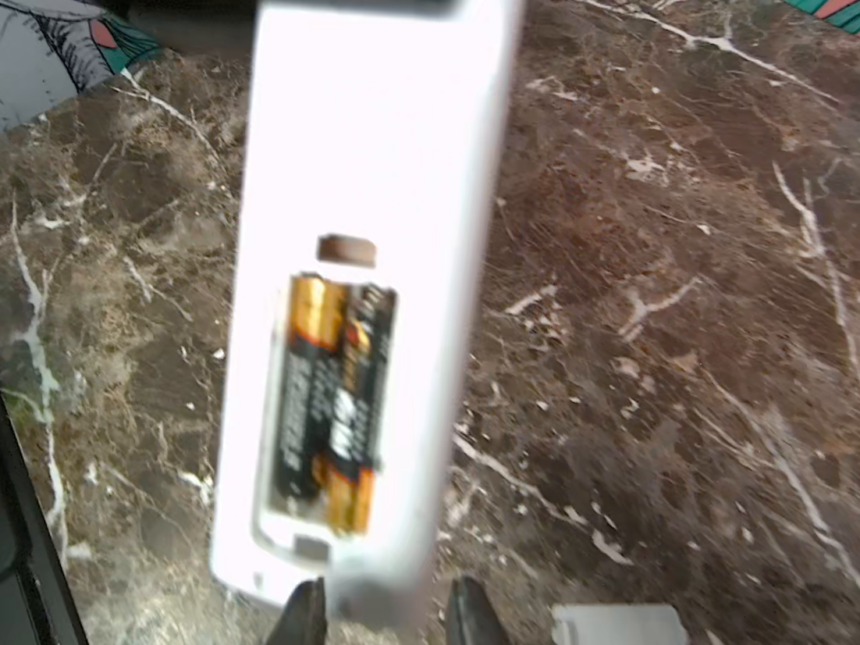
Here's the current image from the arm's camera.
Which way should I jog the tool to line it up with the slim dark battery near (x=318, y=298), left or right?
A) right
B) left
B)
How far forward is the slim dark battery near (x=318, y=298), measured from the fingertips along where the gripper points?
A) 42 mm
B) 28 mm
B)
